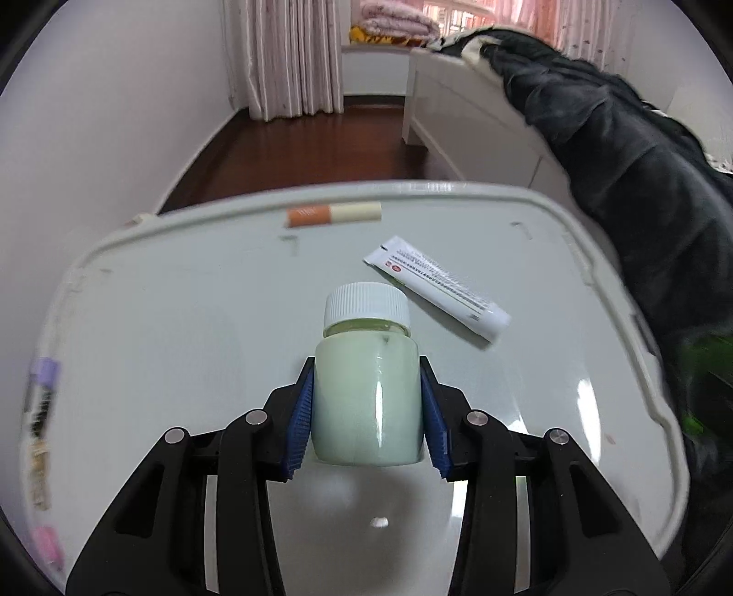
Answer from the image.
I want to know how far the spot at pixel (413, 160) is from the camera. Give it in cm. roughly 109.9 cm
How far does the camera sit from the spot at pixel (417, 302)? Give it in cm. roughly 19.9 cm
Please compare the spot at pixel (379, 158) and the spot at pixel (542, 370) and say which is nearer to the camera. the spot at pixel (542, 370)
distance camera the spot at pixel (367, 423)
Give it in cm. roughly 8.4 cm
